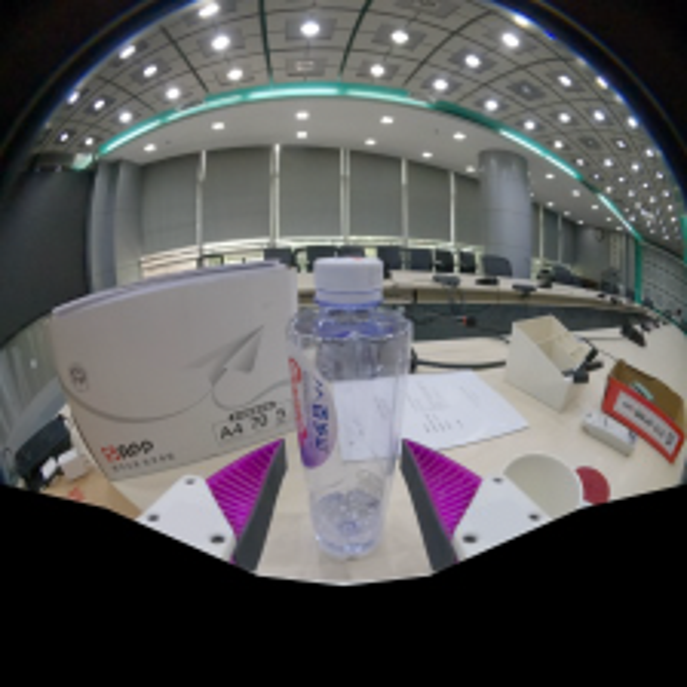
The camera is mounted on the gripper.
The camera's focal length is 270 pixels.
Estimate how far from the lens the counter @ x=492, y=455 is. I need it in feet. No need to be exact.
1
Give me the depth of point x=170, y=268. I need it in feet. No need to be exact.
13
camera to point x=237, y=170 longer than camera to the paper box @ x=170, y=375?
yes
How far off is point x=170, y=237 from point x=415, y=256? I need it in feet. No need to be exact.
15
